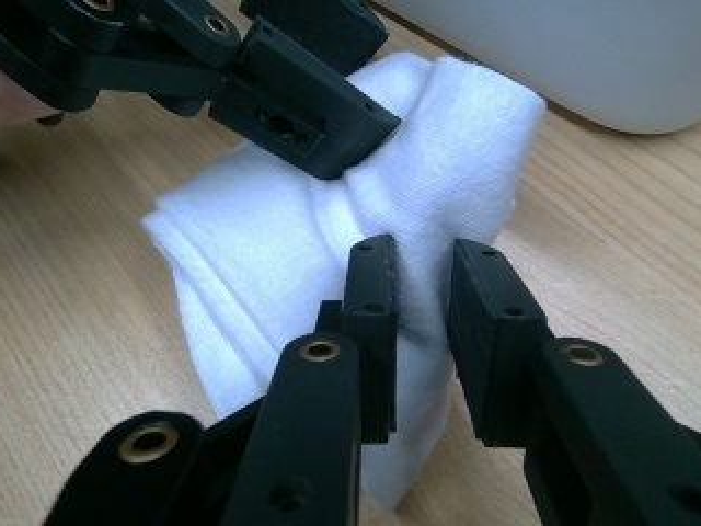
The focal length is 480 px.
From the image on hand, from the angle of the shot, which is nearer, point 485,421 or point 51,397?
point 485,421

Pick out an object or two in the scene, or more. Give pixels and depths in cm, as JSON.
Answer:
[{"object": "cloth", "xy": [272, 244], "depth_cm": 12.9}]

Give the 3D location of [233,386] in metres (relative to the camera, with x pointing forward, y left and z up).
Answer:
(0.104, 0.025, -0.027)

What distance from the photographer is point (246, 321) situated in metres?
0.106

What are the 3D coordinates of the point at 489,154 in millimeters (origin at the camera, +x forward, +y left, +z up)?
(105, -31, 24)

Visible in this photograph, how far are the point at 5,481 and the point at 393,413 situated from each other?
4.09 inches

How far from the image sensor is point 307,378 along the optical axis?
62mm

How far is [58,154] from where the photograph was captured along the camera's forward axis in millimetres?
172

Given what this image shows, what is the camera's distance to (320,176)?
0.131m

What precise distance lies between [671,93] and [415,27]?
98mm

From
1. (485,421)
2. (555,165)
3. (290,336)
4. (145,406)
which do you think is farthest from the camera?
(555,165)

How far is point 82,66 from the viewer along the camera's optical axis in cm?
8.8

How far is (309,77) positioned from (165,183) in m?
0.081

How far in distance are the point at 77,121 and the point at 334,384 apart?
167 mm

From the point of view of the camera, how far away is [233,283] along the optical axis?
0.123 meters

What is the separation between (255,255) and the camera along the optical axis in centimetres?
12.8

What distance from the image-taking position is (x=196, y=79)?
0.107 meters

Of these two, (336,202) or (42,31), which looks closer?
(42,31)
